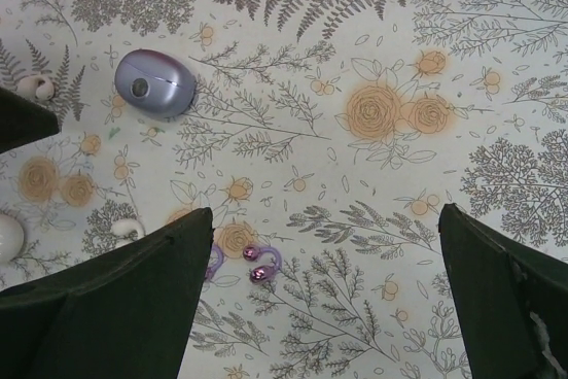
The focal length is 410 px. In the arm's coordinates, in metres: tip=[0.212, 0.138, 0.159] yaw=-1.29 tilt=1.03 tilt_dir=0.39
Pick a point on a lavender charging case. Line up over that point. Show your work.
Lavender charging case: at (154, 82)
Going straight down, the gripper lands at: (364, 220)
Offset right in the image ≈ -0.155 m
Offset up in the image ≈ 0.102 m
Image right, in the arm's axes = (cos(yaw), sin(yaw)) = (cos(-1.29), sin(-1.29)) = (0.277, -0.961)
Image up, in the arm's axes = (-sin(yaw), cos(yaw)) = (0.961, 0.277)
Move = offset right × image right + offset up × image up = -0.155 × (0.277, -0.961) + 0.102 × (0.961, 0.277) = (0.055, 0.177) m
Goal = tip + move = (0.212, 0.138) + (0.055, 0.177) = (0.267, 0.315) m
Distance to move = √(0.055² + 0.177²) = 0.185 m
Already lined up (within 0.02 m)? 0.185 ≥ 0.02, so no
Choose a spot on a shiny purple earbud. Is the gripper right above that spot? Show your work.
Shiny purple earbud: at (263, 273)
Going straight down, the gripper lands at: (364, 220)
Offset right in the image ≈ -0.072 m
Offset up in the image ≈ -0.037 m
Image right, in the arm's axes = (cos(yaw), sin(yaw)) = (cos(-1.29), sin(-1.29)) = (0.277, -0.961)
Image up, in the arm's axes = (-sin(yaw), cos(yaw)) = (0.961, 0.277)
Move = offset right × image right + offset up × image up = -0.072 × (0.277, -0.961) + (-0.037) × (0.961, 0.277) = (-0.056, 0.059) m
Goal = tip + move = (0.212, 0.138) + (-0.056, 0.059) = (0.156, 0.197) m
Distance to move = √((-0.056)² + 0.059²) = 0.081 m
Lined up (within 0.02 m)? 0.081 ≥ 0.02, so no
